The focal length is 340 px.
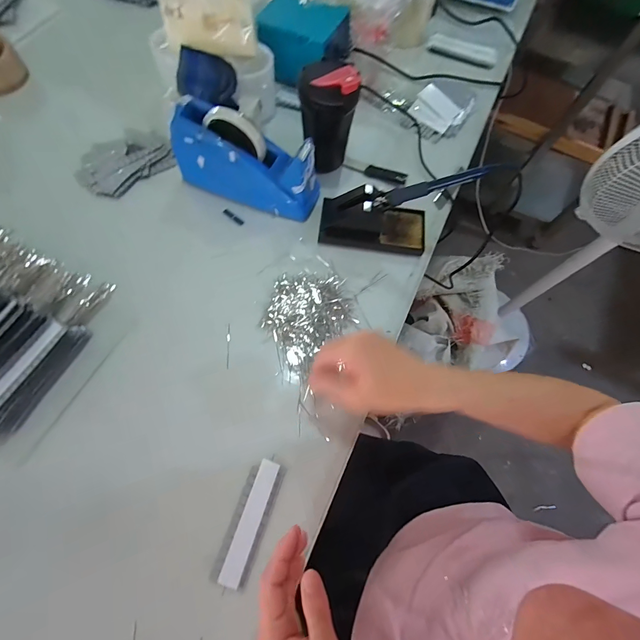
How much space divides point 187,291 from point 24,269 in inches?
8.42

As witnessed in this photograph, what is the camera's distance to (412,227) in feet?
1.706

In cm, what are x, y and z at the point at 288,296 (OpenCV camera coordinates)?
(-4.5, -3.4, 47.3)

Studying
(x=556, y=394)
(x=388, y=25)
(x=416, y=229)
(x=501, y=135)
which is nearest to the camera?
(x=556, y=394)

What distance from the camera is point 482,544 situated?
1.193ft

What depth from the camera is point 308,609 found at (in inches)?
10.35

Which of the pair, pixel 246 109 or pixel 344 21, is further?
pixel 344 21

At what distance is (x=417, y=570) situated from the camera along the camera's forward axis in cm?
39.1

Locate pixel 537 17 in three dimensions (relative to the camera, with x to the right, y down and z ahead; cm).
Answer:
(56.1, -77.9, 86.6)

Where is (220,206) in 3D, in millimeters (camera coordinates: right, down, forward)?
(-156, -178, 529)

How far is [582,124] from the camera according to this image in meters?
1.120

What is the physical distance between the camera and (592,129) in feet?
3.685

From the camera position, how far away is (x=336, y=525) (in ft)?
1.789

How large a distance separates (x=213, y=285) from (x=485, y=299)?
28.33 inches

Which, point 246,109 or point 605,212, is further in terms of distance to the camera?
point 605,212

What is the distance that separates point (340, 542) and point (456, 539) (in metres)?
0.213

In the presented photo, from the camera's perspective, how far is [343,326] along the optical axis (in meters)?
0.464

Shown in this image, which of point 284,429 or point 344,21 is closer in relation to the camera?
point 284,429

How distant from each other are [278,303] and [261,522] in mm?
265

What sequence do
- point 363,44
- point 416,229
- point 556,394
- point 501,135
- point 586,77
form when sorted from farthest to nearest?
point 501,135, point 586,77, point 363,44, point 416,229, point 556,394

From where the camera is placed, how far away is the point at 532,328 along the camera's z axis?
4.401ft

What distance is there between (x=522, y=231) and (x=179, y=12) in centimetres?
148.6

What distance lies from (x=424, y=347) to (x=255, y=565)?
0.606 meters
